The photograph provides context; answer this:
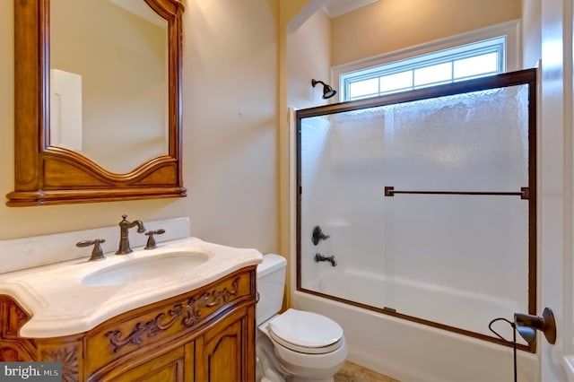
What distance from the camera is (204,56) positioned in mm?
1613

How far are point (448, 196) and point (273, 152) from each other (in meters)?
1.40

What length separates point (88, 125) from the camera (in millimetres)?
1162

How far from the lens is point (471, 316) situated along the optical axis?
1.99 metres

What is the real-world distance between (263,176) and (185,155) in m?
0.64

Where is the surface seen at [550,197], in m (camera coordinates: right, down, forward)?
(0.55, 0.01, 0.60)

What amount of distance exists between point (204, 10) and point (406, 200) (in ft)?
6.33

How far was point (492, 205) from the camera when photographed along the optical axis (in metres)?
2.05

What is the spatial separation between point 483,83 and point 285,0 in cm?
146

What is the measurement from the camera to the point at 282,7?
6.95 feet

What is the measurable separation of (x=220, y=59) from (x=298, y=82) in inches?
30.3

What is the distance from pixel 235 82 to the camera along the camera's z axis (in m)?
1.80

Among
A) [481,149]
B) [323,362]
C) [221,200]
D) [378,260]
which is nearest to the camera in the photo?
[323,362]

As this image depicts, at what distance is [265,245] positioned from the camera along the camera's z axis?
206 cm

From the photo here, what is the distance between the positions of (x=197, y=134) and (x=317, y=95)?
1.36 metres

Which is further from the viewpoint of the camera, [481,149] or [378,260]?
[378,260]

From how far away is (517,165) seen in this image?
1.86m

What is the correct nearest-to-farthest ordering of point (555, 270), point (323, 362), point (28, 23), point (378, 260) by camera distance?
1. point (555, 270)
2. point (28, 23)
3. point (323, 362)
4. point (378, 260)

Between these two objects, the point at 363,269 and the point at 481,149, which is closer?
the point at 481,149

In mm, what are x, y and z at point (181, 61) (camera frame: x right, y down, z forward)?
(-536, -659, 1465)

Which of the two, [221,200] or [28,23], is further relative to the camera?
[221,200]

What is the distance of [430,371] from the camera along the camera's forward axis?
1.68 meters

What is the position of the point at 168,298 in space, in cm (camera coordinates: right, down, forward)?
(-33, 30, 80)
